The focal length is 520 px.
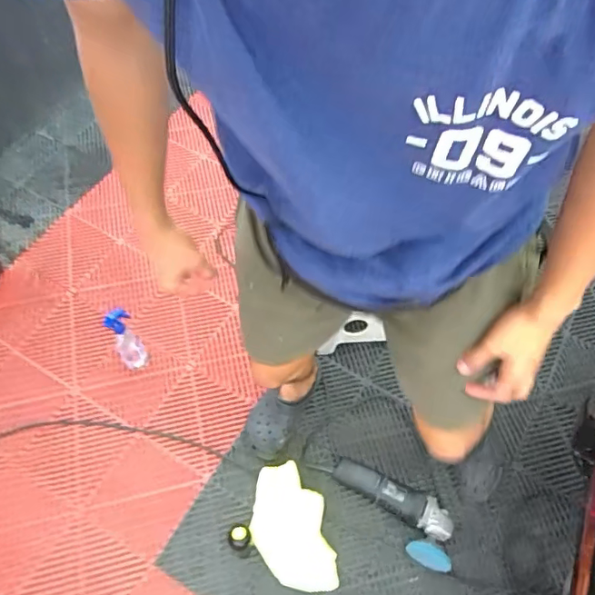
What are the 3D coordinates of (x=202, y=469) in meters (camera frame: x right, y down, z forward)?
(-0.213, 0.383, 1.163)

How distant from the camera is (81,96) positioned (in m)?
1.651

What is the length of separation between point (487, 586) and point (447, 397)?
64.0 centimetres

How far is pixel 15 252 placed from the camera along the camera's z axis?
1.391 metres

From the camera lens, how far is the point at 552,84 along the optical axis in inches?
9.44

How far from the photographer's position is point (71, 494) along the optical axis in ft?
3.695

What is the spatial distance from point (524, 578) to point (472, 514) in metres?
0.148

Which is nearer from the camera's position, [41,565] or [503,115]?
[503,115]

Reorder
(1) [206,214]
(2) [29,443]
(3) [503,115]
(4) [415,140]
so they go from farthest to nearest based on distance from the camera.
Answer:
1. (1) [206,214]
2. (2) [29,443]
3. (4) [415,140]
4. (3) [503,115]

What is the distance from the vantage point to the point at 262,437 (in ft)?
3.855

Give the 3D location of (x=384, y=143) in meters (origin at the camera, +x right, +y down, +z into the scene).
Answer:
(0.053, -0.094, 0.316)

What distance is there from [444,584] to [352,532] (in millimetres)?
209

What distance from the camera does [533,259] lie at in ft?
1.896

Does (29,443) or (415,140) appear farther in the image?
(29,443)

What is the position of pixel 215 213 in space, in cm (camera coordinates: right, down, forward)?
(-22.7, -23.3, 144.9)

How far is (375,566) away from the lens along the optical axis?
1.083 metres

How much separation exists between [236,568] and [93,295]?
2.468 feet

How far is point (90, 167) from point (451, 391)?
130.5 cm

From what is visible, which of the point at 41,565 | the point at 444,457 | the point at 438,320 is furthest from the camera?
the point at 41,565

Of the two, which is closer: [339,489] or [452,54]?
[452,54]

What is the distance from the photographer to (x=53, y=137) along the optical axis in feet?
5.217

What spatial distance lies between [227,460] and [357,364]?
385mm

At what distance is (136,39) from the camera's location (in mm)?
427
